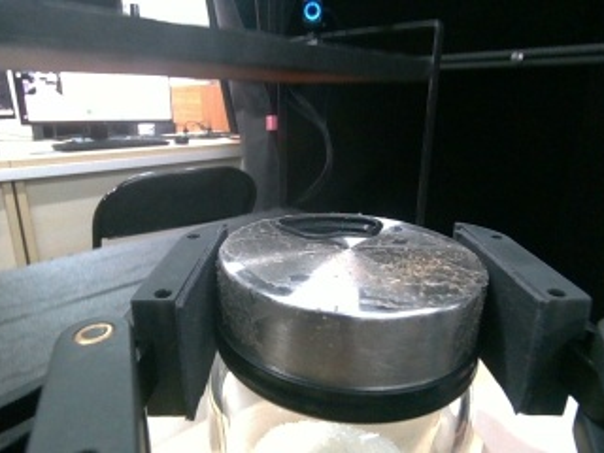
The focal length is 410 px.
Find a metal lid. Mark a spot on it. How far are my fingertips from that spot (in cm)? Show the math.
Where the fingertips would meet: pixel (334, 254), depth ≈ 11.4 cm
Metal lid: pixel (353, 289), depth ≈ 7.4 cm
Forward = object depth − fingertip depth = 7.4 − 11.4 = -4.0 cm
Right of the fingertips ≈ 0.0 cm
Down from the fingertips ≈ 0.4 cm
Straight-line distance = √(forward² + right² + down²) = √((-4.0)² + 0.0² + 0.4²) = 4.0 cm
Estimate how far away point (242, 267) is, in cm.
8.2
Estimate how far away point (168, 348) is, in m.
0.07
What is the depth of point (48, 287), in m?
0.31
